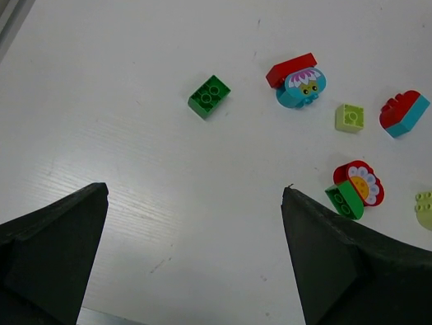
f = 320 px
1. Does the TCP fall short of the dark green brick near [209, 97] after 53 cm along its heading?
no
